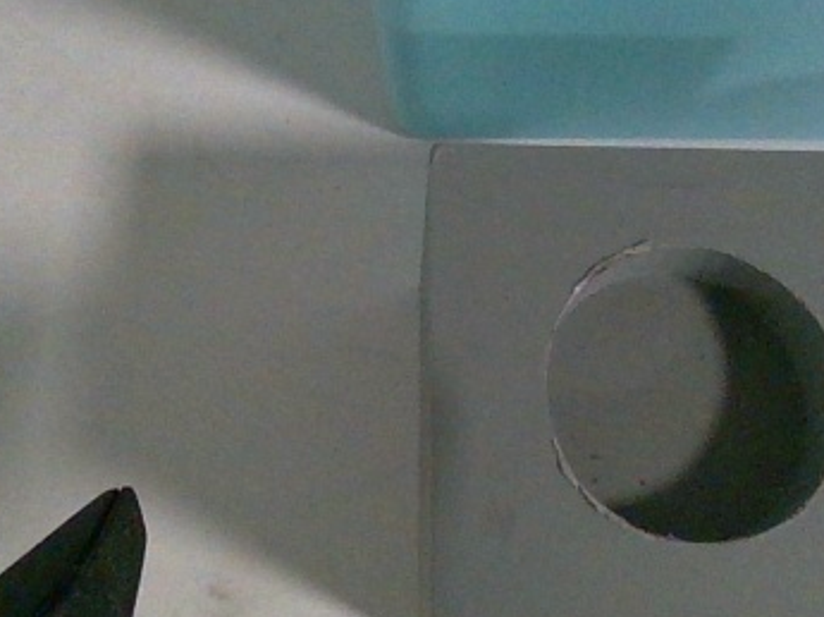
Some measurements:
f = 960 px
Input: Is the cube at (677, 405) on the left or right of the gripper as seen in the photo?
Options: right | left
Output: right
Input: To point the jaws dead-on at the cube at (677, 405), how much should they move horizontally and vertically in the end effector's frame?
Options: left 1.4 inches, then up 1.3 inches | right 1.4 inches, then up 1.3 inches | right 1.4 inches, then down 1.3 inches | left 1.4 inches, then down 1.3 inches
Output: right 1.4 inches, then down 1.3 inches
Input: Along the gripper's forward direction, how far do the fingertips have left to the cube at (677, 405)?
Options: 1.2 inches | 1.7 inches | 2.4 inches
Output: 2.4 inches
